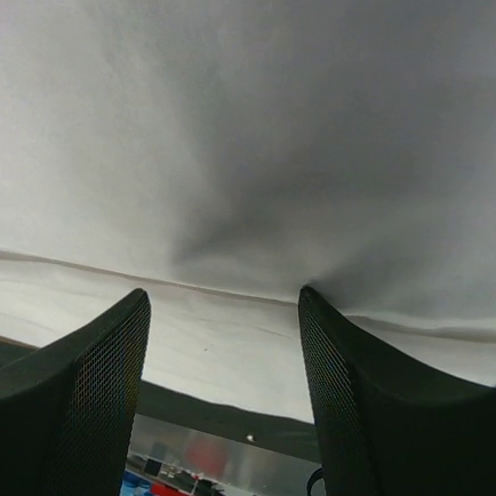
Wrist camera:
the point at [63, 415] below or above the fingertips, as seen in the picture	below
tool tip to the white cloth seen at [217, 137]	64 millimeters
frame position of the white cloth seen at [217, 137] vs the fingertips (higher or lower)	higher
